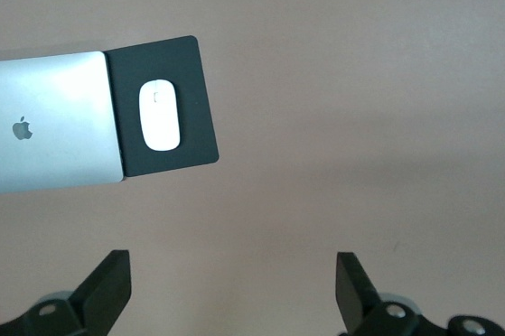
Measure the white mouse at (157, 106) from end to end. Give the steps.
Physical size ≈ 11.1 cm
Edge pixels: (155, 81), (162, 150)
Size in the image = sqrt((162 - 155)^2 + (150 - 81)^2) = 69 px
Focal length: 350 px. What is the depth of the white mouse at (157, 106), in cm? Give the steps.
Distance = focal length * physical size / size in the image = 350 * 11.1 / 69 = 56.3 cm
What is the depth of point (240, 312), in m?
0.620
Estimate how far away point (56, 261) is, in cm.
60.0
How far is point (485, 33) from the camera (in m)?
0.564
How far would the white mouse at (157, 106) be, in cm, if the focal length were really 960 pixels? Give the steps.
Distance = focal length * physical size / size in the image = 960 * 11.1 / 69 = 154.4 cm
